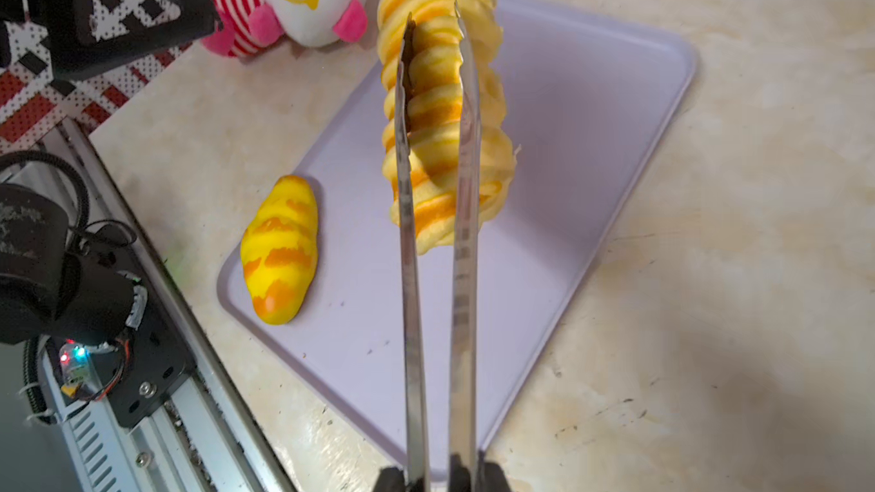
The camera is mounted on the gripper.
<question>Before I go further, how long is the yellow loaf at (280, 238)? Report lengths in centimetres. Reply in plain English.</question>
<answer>11.7 cm, roughly.</answer>
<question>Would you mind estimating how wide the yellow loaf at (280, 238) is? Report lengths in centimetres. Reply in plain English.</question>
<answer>5.9 cm or so.</answer>
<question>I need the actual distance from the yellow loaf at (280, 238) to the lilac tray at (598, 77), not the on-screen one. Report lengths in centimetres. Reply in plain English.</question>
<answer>Straight line: 29.3 cm.</answer>
